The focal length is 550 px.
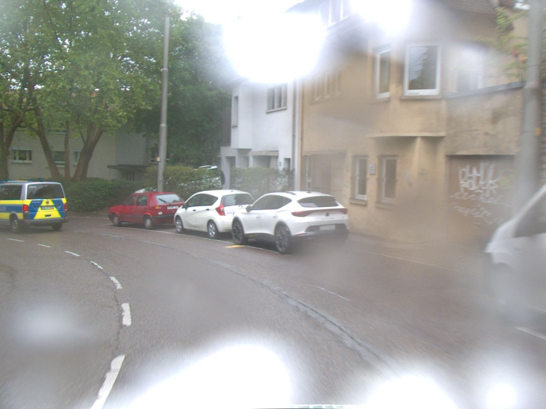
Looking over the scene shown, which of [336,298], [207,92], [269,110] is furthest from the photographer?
[207,92]

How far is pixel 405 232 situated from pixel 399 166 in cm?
179

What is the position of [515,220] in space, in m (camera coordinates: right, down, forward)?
(2.97, 0.19, 6.64)

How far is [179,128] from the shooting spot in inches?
1472

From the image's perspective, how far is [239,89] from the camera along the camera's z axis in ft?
91.3

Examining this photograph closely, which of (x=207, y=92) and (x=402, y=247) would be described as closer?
(x=402, y=247)

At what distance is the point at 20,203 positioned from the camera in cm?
2180

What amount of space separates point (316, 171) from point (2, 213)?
1310 centimetres

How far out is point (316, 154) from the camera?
20.0 m

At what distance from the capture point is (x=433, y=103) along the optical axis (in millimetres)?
14218

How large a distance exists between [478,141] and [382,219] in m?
4.10

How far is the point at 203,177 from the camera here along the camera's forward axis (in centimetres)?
2474

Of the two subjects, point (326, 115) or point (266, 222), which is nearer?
point (266, 222)

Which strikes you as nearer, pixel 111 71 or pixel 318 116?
pixel 318 116

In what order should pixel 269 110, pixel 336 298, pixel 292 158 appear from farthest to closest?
pixel 269 110
pixel 292 158
pixel 336 298

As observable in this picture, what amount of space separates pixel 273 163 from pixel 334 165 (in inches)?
238

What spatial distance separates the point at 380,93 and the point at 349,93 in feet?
8.21

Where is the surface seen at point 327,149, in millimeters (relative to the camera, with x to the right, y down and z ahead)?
(1960, -1900, 19800)

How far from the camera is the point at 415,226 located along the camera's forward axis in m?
14.7

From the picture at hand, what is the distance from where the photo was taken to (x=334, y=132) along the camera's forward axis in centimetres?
1914

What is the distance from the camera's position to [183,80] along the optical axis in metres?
34.0

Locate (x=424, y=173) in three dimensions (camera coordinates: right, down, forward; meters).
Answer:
(4.02, -0.79, 14.54)

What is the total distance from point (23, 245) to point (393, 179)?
1221 centimetres
